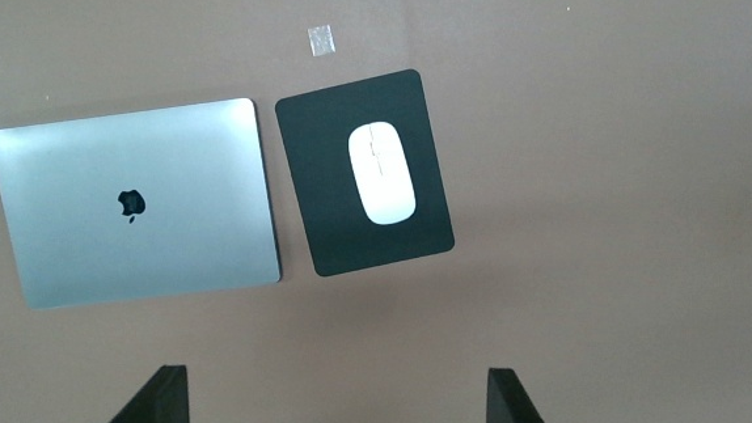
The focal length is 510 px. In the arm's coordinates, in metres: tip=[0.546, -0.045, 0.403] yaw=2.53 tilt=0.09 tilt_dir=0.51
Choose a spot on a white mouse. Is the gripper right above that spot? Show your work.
White mouse: pixel (376, 155)
Going straight down, the gripper lands at: (376, 180)
Error right in the picture ≈ 0.000 m
Error up in the picture ≈ 0.028 m
Picture right, in the arm's axes = (cos(yaw), sin(yaw)) = (cos(2.53), sin(2.53)) = (-0.819, 0.574)
Picture up, in the arm's axes = (-sin(yaw), cos(yaw)) = (-0.574, -0.819)
Move = error right × picture right + error up × picture up = 0.000 × (-0.819, 0.574) + 0.028 × (-0.574, -0.819) = (-0.016, -0.023) m
Target = tip + move = (0.546, -0.045) + (-0.016, -0.023) = (0.530, -0.068) m
Distance to move = √((-0.016)² + (-0.023)²) = 0.028 m
Lined up (within 0.02 m)? 0.028 ≥ 0.02, so no
